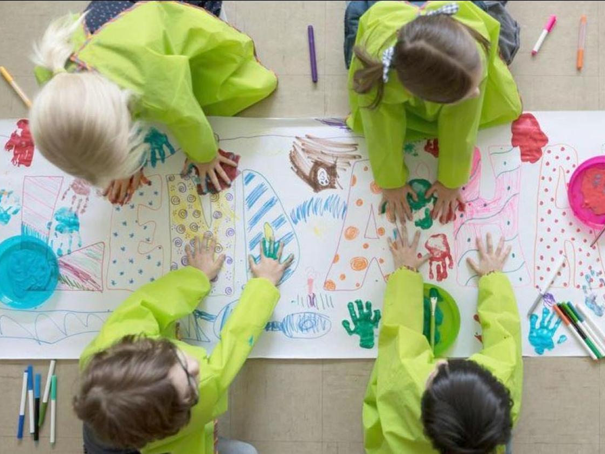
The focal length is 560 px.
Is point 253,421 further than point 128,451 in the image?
Yes

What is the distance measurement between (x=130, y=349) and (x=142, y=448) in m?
0.16

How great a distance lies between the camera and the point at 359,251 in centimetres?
108

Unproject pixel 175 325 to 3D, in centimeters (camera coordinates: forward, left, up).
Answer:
(107, 24, -19)

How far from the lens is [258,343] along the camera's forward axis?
1079mm

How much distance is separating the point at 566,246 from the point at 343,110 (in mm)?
498

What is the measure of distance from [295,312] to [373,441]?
271 mm

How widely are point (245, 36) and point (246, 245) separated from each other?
39 centimetres

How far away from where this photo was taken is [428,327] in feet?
3.46

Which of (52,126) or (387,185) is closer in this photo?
(52,126)

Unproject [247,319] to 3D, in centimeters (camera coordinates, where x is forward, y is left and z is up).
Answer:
(100, 10, -16)

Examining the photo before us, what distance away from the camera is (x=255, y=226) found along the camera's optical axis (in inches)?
42.8

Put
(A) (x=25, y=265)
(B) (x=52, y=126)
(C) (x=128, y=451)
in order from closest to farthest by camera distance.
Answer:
1. (B) (x=52, y=126)
2. (C) (x=128, y=451)
3. (A) (x=25, y=265)

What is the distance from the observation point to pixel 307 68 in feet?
3.75

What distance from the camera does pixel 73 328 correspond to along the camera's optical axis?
1.09m

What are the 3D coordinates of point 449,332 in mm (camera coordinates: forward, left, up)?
(1056, -274, -197)

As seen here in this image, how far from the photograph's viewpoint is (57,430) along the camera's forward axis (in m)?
1.10

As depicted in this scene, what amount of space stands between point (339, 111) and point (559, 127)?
1.38 feet

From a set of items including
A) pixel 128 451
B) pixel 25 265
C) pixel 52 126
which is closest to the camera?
pixel 52 126

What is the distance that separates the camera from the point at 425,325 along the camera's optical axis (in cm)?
105

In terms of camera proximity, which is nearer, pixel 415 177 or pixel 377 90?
pixel 377 90

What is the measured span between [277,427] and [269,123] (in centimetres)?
59

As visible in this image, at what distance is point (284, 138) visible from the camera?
1.10 meters
